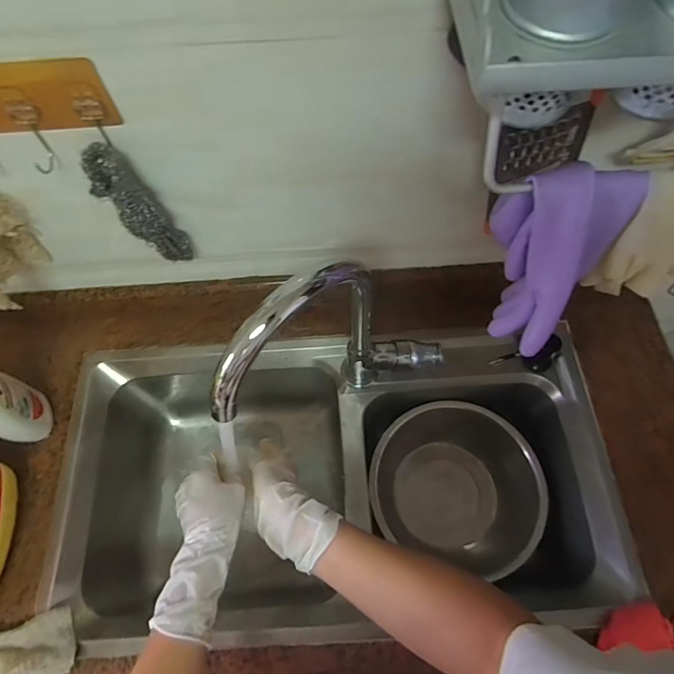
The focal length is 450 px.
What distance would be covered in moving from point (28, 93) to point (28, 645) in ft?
1.963

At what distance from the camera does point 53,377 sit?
0.690 m

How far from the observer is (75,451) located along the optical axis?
2.093 feet

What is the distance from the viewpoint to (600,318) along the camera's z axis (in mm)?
685

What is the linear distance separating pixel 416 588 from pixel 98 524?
1.577ft

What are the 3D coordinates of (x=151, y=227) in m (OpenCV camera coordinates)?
(-0.206, -0.121, 0.499)

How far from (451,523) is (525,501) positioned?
0.128 m

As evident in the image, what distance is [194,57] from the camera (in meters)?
0.379

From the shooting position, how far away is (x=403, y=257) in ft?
2.164

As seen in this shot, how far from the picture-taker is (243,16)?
356 mm

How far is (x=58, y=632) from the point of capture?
0.535 metres

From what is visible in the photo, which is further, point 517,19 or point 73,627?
point 73,627

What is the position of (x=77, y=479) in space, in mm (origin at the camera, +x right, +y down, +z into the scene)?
(-368, 202, 628)

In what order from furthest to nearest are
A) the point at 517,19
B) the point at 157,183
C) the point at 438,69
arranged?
1. the point at 157,183
2. the point at 438,69
3. the point at 517,19

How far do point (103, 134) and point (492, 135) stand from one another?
358 millimetres

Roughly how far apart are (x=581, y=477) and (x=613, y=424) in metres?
0.091

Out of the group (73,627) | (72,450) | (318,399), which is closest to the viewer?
(73,627)

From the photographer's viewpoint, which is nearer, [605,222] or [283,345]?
[605,222]

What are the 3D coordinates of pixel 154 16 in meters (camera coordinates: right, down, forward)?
(-0.139, -0.245, 0.346)

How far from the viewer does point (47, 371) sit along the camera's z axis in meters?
0.698

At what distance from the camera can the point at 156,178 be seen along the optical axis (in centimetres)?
49.2

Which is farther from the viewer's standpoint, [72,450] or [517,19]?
[72,450]

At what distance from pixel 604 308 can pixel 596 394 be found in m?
0.135
